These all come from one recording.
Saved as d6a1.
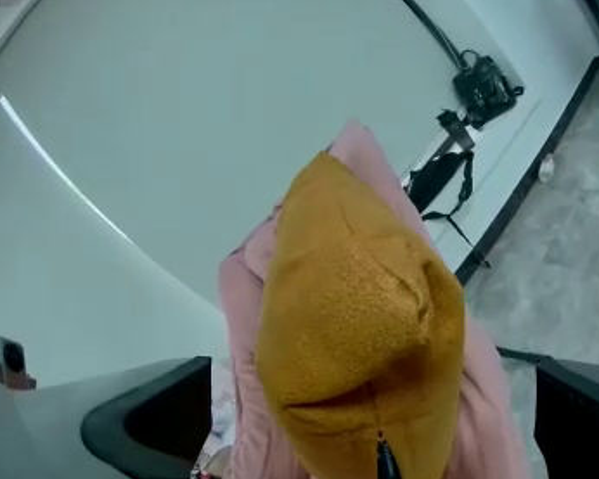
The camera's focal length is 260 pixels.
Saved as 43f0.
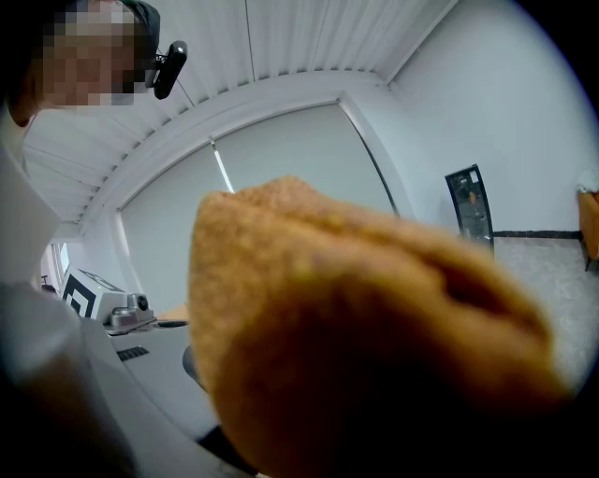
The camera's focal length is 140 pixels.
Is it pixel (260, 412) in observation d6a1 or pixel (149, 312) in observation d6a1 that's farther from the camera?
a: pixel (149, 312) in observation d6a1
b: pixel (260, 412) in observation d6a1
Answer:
a
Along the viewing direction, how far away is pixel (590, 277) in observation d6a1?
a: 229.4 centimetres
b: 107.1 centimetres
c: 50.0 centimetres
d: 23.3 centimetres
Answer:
c
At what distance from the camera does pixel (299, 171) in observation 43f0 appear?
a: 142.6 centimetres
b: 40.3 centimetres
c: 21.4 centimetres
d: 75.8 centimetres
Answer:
a
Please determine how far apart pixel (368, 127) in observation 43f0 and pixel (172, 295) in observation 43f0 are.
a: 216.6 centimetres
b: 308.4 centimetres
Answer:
b
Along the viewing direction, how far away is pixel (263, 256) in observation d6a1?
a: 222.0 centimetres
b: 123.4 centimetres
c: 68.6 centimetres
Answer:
c
